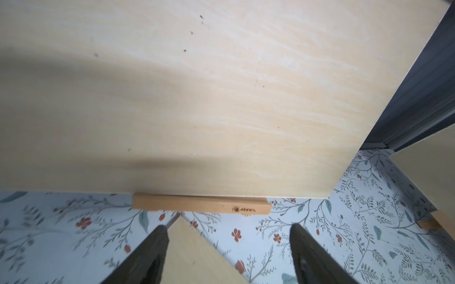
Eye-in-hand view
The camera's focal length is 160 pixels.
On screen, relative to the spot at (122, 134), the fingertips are lower.
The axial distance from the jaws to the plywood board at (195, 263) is 6 centimetres.
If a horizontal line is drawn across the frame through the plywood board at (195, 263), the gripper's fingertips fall above it.
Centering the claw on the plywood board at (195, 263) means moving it 4 centimetres left and 15 centimetres down.
